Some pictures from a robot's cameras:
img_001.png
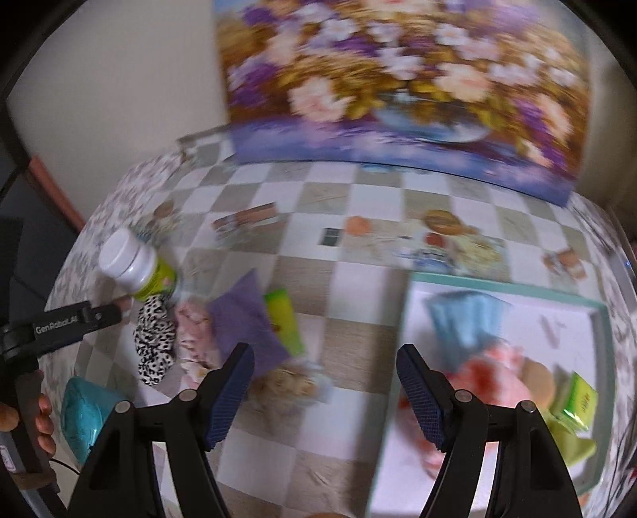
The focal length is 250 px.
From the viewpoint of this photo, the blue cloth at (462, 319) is 17.8 centimetres away.
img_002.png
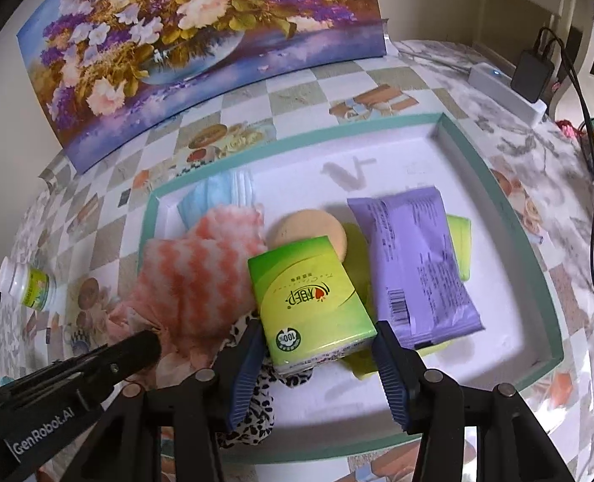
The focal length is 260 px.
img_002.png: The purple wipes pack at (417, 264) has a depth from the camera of 13.1 centimetres.
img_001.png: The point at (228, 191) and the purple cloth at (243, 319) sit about 23.3 centimetres from each other.
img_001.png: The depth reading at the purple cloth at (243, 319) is 19.3 centimetres.
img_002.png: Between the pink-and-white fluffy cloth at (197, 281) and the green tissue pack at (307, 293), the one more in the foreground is the green tissue pack.
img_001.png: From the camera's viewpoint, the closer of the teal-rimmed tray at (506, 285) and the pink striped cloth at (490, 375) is the pink striped cloth.
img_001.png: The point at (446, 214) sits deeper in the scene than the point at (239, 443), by 9.0 centimetres.
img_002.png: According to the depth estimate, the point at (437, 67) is 27.7 centimetres from the camera.
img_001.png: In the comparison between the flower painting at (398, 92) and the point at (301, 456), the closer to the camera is the point at (301, 456).
